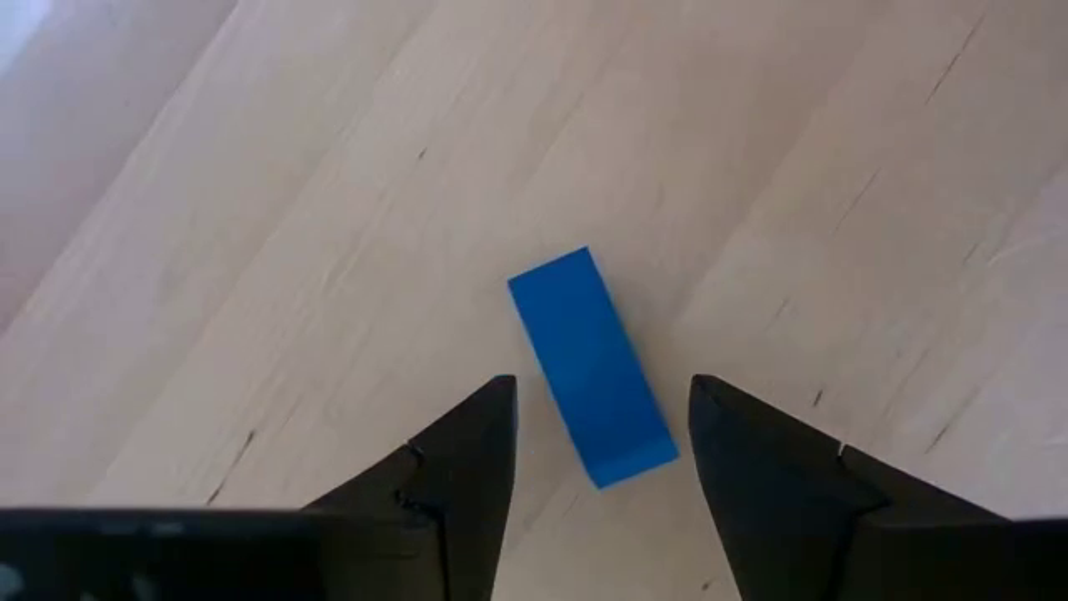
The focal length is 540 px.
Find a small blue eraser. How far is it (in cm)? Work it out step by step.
Pixel: (593, 368)
Edges: (546, 264), (638, 475)
Size in pixels = √((638 - 546)² + (475 - 264)²) = 230 px
Actual size ≈ 4.8 cm
Depth = focal length · actual size / size in pixels = 540 · 4.8 / 230 = 11.3 cm
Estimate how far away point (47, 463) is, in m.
0.134
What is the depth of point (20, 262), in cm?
14.0
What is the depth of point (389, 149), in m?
0.131
